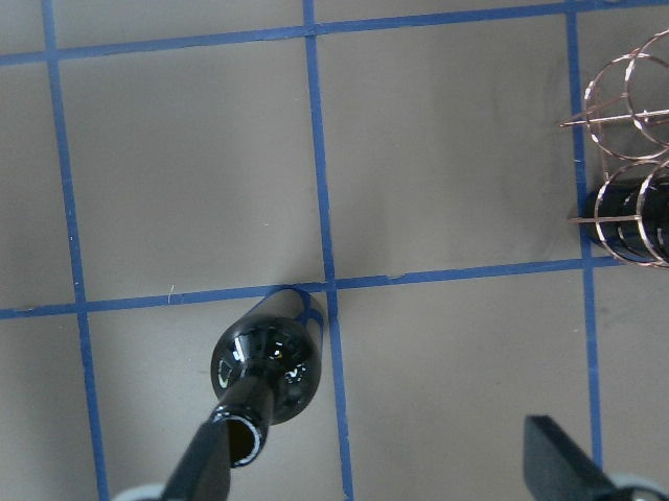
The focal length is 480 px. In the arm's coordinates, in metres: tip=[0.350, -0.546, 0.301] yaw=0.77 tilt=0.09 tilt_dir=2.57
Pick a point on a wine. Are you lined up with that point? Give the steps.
Wine: at (262, 377)
Going straight down, the gripper lands at: (357, 309)
Offset right in the image ≈ -0.056 m
Offset up in the image ≈ -0.014 m
Image right, in the arm's axes = (cos(yaw), sin(yaw)) = (cos(0.77), sin(0.77)) = (0.718, 0.696)
Image up, in the arm's axes = (-sin(yaw), cos(yaw)) = (-0.696, 0.718)
Move = offset right × image right + offset up × image up = -0.056 × (0.718, 0.696) + (-0.014) × (-0.696, 0.718) = (-0.030, -0.049) m
Target = tip + move = (0.350, -0.546) + (-0.030, -0.049) = (0.320, -0.595) m
Length of the move = √((-0.030)² + (-0.049)²) = 0.057 m
Lined up (within 0.02 m)? 0.057 ≥ 0.02, so no
